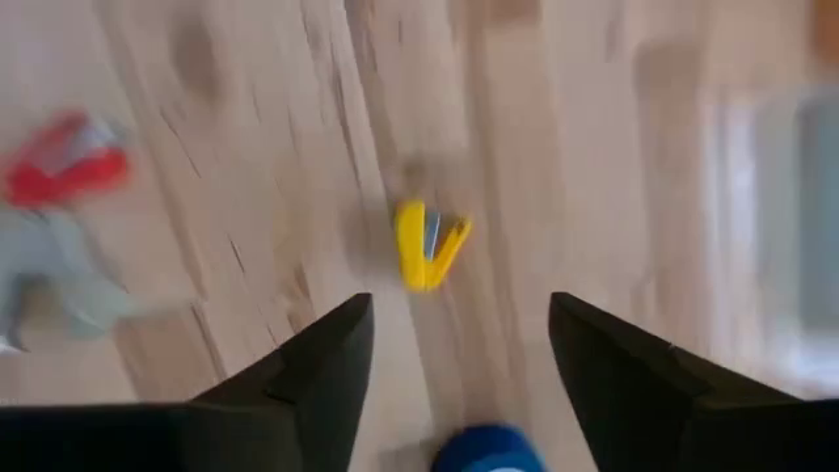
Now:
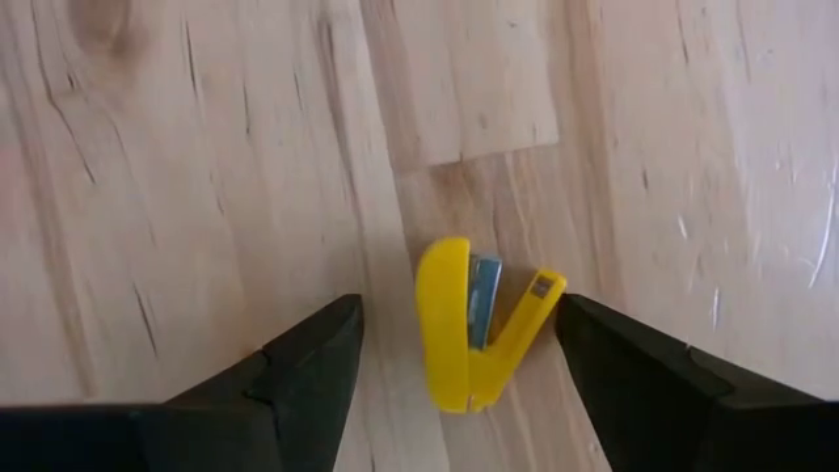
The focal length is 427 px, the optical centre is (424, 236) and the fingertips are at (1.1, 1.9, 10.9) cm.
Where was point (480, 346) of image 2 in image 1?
[430, 259]
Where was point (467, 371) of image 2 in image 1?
[424, 272]
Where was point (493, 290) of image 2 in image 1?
[436, 229]
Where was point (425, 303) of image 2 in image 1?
[401, 241]
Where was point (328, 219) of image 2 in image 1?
[341, 192]
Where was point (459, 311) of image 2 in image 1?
[419, 244]
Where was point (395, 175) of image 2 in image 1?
[379, 165]
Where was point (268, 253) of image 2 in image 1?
[307, 212]
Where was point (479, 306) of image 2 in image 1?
[428, 237]
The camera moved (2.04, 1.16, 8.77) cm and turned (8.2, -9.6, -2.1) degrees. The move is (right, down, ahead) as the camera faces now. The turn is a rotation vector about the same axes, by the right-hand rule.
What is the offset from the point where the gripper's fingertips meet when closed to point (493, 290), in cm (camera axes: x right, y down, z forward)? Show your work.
Same point in image 1: (436, 229)
Lens distortion: small
Without the rotation = (436, 229) rotated by (-8.2, 9.6, 2.1) degrees = (508, 293)
Parallax in x = 508 − 493 = 15 px
Pixels from centre = 508 − 424 = 84 px
Depth = (focal length × move right − pixels from centre × move ahead) / parallax = (427 × 2.04 − 84 × 8.77) / 15 = (871.08 − 736.68) / 15 = 134.4 / 15 = 9.0 cm
Right of the camera = (x − centre x) × depth / focal length = (493 − 424) × 9.0 / 427 = 1.5 cm
Down from the camera = (y − centre y) × depth / focal length = (290 − 236) × 9.0 / 427 = 1.1 cm
Offset = (right, down, depth) − fingertips = (1.5, 1.1, 9.0) − (1.1, 1.9, 10.9) = (0.4, -0.8, -1.9) cm
Between the fingers? maybe
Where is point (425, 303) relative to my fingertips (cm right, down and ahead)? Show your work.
Same point in image 1: (401, 241)
Lens distortion: small
Without the rotation = (401, 241) rotated by (-8.2, 9.6, 2.1) degrees = (472, 303)
Parallax in x = 472 − 425 = 47 px
Pixels from centre = 472 − 424 = 48 px
Depth = (focal length × move right − pixels from centre × move ahead) / parallax = (427 × 2.04 − 48 × 8.77) / 47 = (871.08 − 420.96) / 47 = 450.12 / 47 = 9.6 cm
Right of the camera = (x − centre x) × depth / focal length = (425 − 424) × 9.6 / 427 = 0.0 cm
Down from the camera = (y − centre y) × depth / focal length = (303 − 236) × 9.6 / 427 = 1.5 cm
Offset = (right, down, depth) − fingertips = (0.0, 1.5, 9.6) − (1.1, 1.9, 10.9) = (-1.1, -0.4, -1.3) cm
Between the fingers? yes
